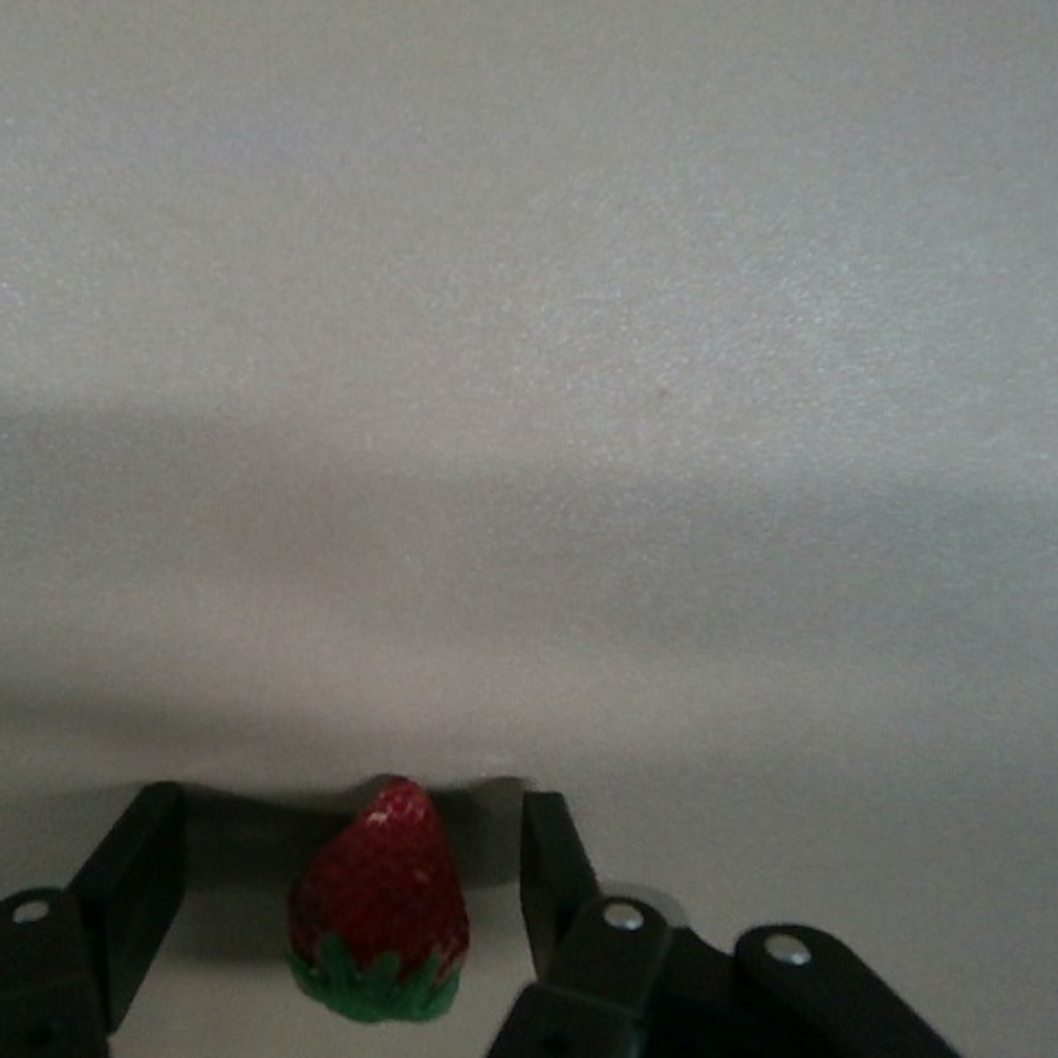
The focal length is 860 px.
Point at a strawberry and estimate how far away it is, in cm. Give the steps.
Location: (378, 902)
Endpoints: (289, 904), (460, 897)
Span in pixels = √((460 - 289)² + (904 - 897)²) = 171 px
Physical span ≈ 2.8 cm
Depth = focal length × physical span / span in pixels = 860 × 2.8 / 171 = 14.1 cm
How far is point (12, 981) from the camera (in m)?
0.093
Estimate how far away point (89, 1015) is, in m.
0.086
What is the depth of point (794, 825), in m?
0.158
